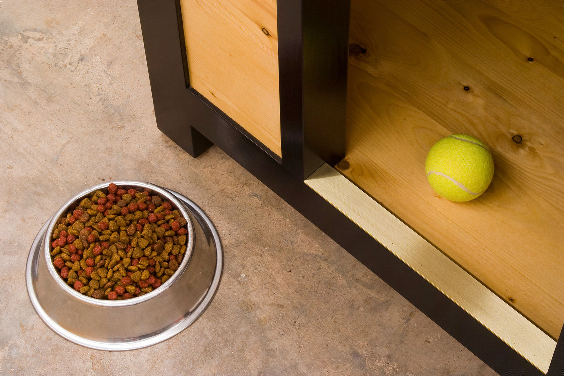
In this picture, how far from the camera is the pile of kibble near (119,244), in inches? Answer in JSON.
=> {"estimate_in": 36.5}
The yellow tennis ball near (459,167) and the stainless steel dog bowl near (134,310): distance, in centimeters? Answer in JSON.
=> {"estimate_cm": 36.2}
